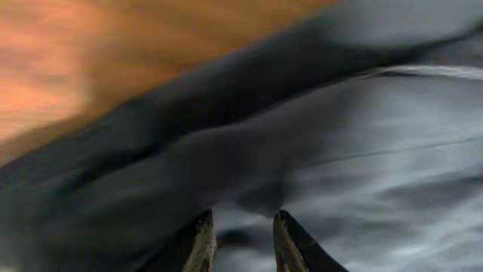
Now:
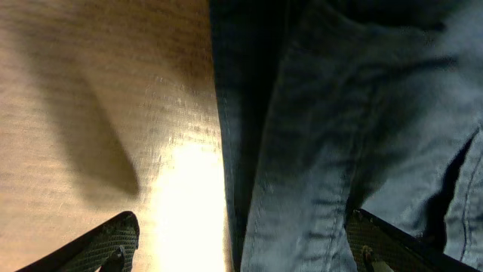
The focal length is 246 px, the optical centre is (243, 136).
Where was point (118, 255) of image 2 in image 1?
on the gripper
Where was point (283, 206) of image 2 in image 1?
out of view
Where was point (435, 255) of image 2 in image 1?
on the gripper
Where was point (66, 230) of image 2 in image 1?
out of view
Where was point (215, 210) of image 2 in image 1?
out of view
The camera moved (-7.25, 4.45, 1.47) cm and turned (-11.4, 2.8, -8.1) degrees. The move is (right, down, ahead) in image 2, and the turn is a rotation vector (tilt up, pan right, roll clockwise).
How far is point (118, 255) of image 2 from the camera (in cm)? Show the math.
In image 1: it moves with the camera, so can't triangulate
Estimated depth ≈ 8.2 cm
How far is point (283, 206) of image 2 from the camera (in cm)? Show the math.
In image 1: out of view, so can't triangulate
Estimated depth ≈ 11.3 cm
